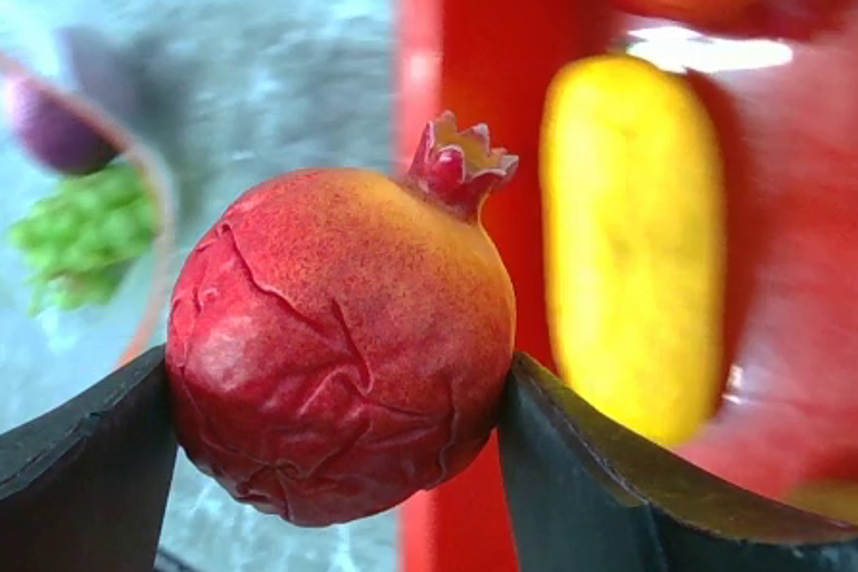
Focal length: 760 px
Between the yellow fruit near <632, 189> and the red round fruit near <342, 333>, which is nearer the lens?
the red round fruit
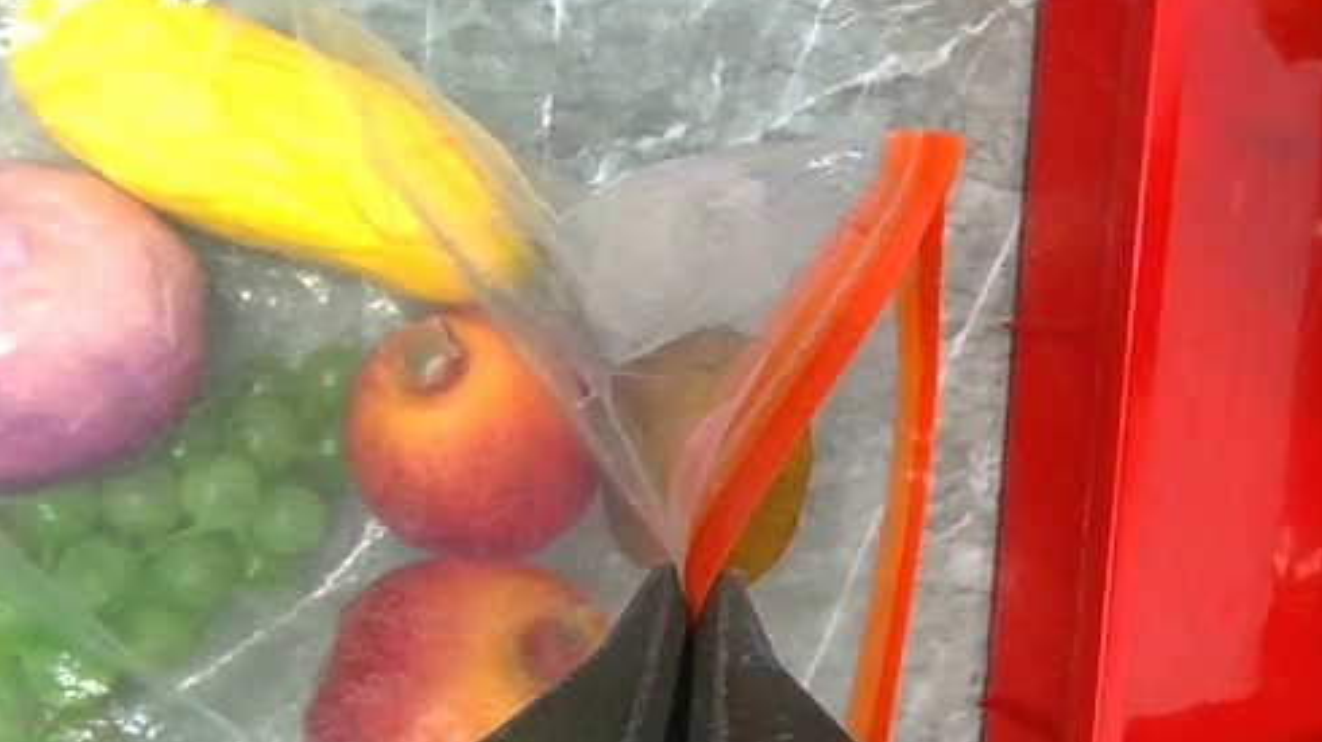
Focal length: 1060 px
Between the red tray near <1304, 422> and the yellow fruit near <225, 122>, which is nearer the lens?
the yellow fruit
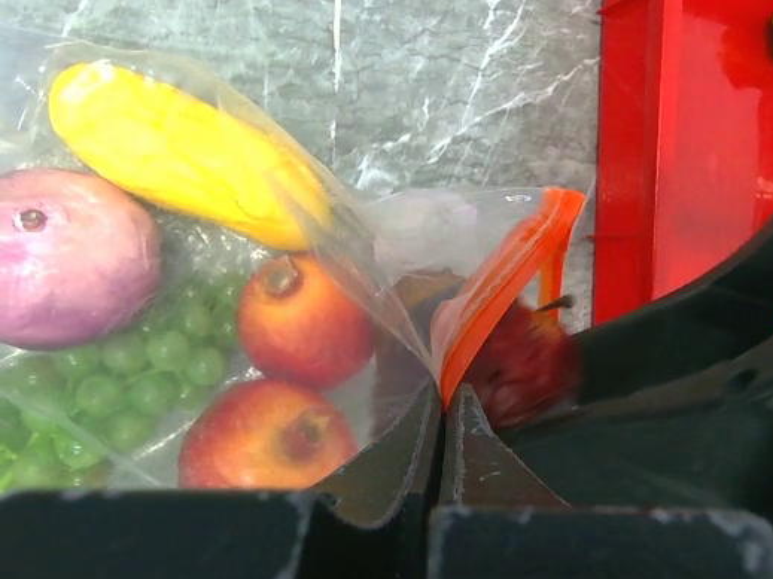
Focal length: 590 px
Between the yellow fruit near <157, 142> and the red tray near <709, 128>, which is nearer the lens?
the yellow fruit
